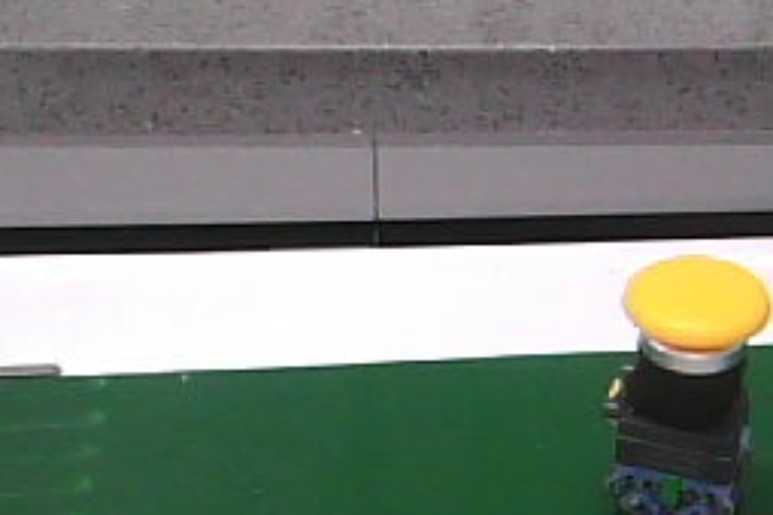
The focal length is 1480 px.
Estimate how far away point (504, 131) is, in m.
0.625
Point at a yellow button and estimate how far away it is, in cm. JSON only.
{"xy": [692, 304], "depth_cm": 38.0}
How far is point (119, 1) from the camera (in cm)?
61.5
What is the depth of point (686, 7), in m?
0.635
